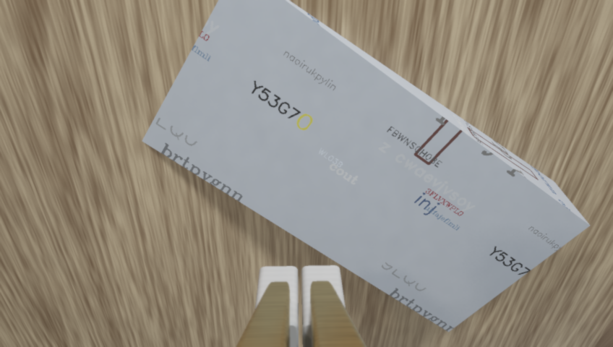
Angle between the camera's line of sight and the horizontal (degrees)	55°
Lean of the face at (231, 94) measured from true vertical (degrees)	80°
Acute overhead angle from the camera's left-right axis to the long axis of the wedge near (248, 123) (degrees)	34°
